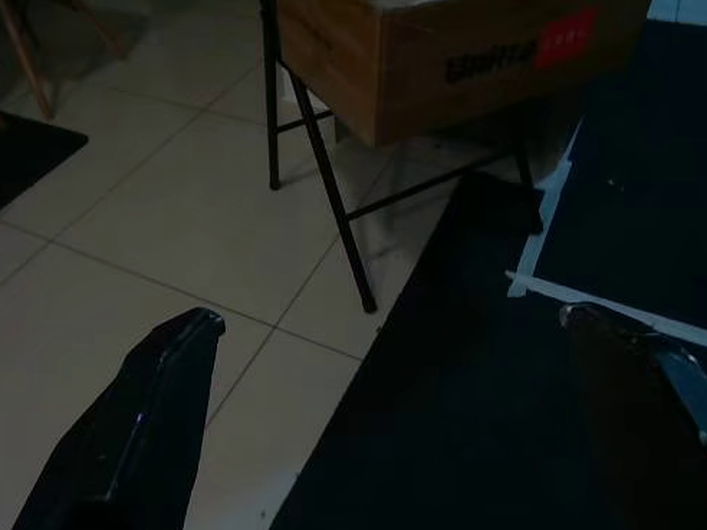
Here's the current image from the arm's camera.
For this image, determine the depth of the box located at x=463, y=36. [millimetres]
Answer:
684
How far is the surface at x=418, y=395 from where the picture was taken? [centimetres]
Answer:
93.5
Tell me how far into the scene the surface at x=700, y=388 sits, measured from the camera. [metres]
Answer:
0.075
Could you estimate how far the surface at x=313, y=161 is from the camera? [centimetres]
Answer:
139.0
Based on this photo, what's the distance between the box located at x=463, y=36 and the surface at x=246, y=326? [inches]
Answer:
24.4
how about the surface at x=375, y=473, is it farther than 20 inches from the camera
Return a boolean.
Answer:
True
